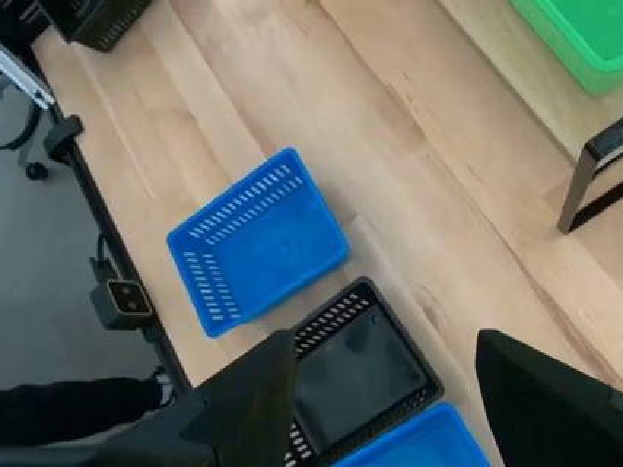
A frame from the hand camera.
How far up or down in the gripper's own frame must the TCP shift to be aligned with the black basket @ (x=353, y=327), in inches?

You'd move 6.0 inches down.

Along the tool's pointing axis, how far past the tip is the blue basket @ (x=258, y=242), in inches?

About 14.5 inches along the axis.

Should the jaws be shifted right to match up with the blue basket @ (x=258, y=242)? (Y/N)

N

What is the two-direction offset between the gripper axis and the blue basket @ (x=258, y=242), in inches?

Move 4.2 inches left and 3.7 inches down.

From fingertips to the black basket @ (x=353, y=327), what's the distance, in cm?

The black basket @ (x=353, y=327) is 33.3 centimeters away.

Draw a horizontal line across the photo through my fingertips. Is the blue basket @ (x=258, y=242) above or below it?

The blue basket @ (x=258, y=242) appears above the fingertips in the photo.

